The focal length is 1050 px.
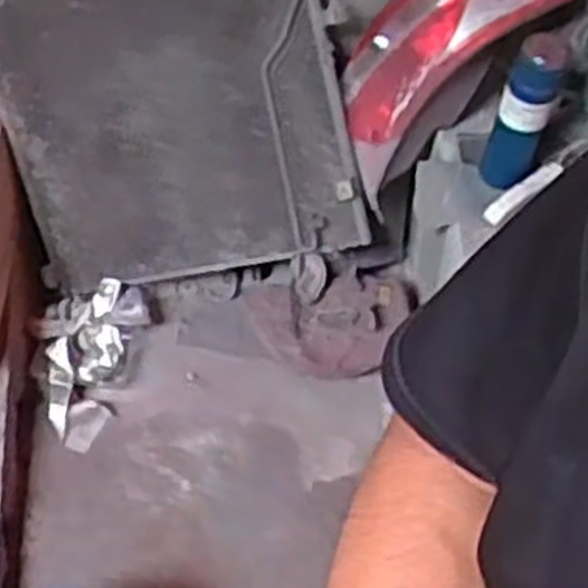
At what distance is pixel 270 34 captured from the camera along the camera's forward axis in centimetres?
137.3

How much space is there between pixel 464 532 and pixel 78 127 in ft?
3.964

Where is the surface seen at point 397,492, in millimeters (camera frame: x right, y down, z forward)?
(45, 86, 458)

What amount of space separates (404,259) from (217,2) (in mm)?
479

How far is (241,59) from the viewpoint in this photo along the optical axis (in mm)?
1413

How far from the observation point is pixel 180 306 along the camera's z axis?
5.372 feet

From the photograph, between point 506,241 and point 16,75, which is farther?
point 16,75

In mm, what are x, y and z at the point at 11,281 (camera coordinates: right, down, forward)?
(-421, -19, 1547)

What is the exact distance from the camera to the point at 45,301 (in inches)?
64.76

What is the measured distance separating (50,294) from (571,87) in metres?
0.836

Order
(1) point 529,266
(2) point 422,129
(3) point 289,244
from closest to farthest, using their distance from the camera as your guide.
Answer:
1. (1) point 529,266
2. (2) point 422,129
3. (3) point 289,244

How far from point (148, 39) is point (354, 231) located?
387mm

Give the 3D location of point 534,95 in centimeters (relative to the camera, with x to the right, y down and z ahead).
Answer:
(25.8, -21.4, 116.2)

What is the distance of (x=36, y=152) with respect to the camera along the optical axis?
1.579 meters

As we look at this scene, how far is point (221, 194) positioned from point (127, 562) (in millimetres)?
550

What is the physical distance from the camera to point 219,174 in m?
1.472

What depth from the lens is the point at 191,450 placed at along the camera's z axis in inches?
61.80

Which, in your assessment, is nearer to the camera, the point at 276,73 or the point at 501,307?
the point at 501,307

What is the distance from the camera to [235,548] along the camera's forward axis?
1.454 meters

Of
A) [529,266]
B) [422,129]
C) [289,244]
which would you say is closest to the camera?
[529,266]

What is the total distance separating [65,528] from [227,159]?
0.594 m

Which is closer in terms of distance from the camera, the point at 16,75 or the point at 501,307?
the point at 501,307

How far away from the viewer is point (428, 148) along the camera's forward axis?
136.8 centimetres
